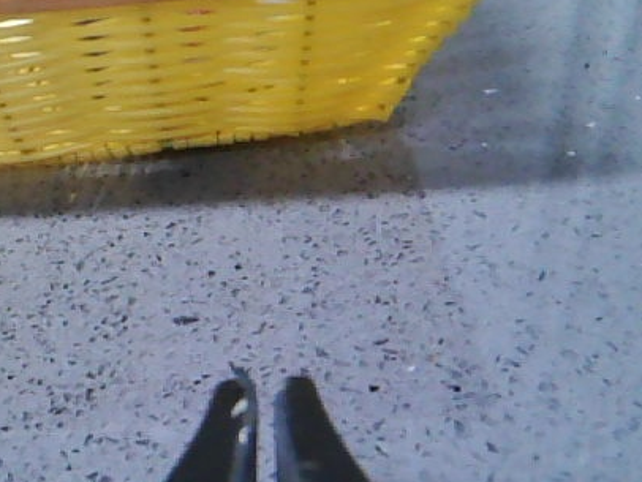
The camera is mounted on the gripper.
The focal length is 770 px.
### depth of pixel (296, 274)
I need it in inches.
8.0

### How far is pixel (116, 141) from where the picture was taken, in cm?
22.2

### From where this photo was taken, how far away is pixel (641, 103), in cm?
26.3

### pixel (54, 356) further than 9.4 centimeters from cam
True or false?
true

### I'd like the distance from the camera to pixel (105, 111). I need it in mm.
207

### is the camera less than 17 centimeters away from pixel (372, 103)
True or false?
false

